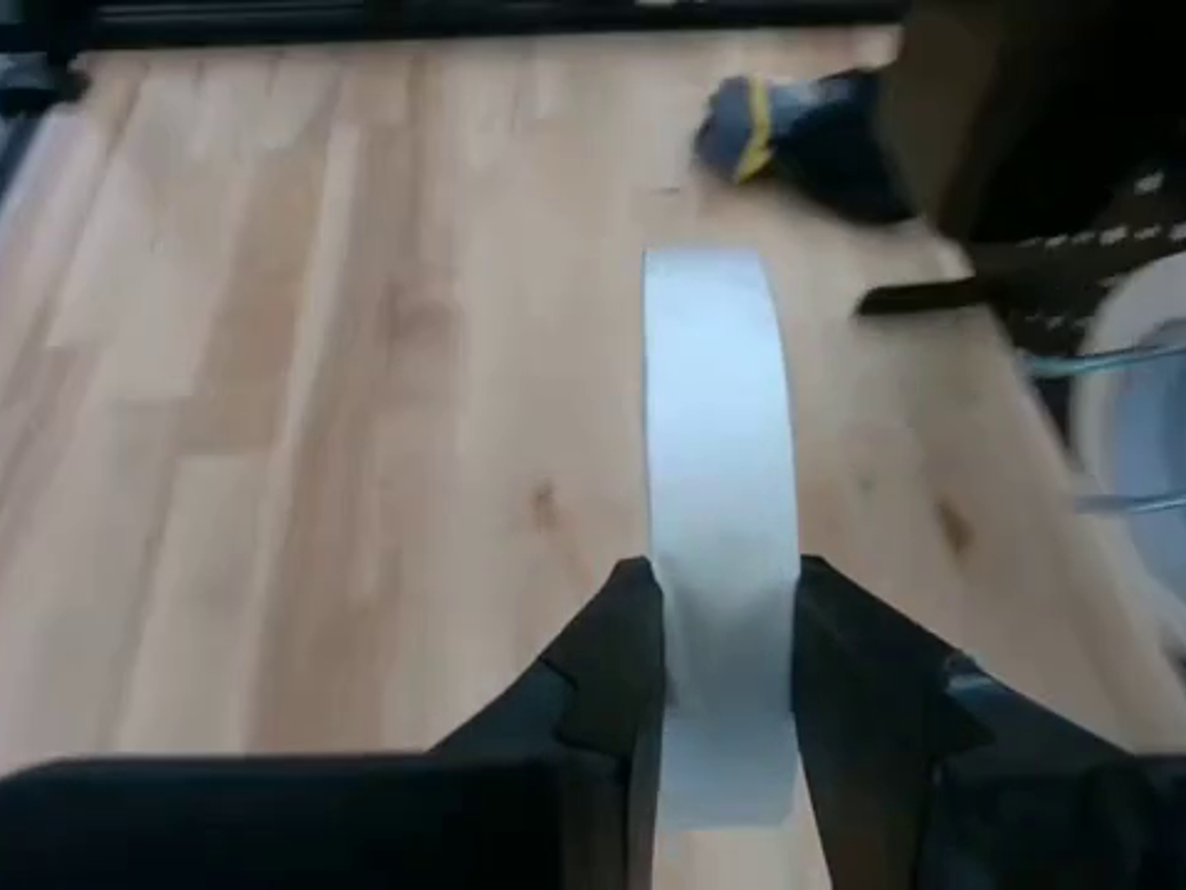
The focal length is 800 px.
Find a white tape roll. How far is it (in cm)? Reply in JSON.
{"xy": [720, 436], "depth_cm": 10.0}
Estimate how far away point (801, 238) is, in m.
0.469
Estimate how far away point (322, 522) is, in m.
0.364
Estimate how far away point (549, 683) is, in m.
0.068
